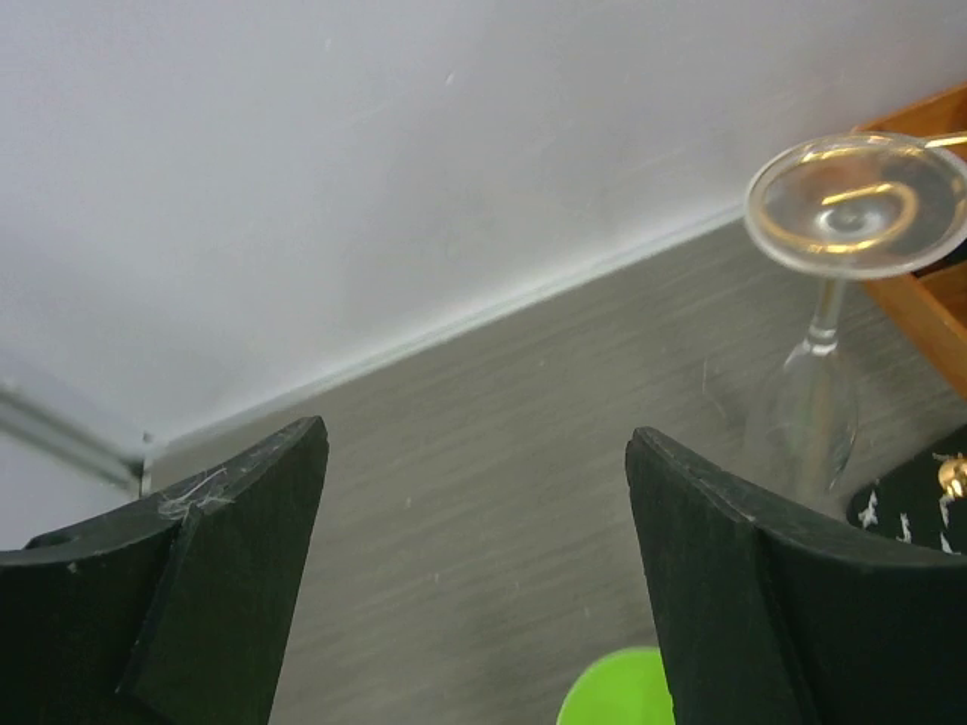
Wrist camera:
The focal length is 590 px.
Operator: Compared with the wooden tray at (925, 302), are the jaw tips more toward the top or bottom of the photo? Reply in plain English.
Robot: The jaw tips are closer to the bottom edge than the wooden tray at (925, 302).
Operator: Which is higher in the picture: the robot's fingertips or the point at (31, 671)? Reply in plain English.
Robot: In the picture, the robot's fingertips appear higher than the point at (31, 671).
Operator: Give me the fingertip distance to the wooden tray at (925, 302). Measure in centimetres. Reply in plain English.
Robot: I'd put it at 42.9cm.
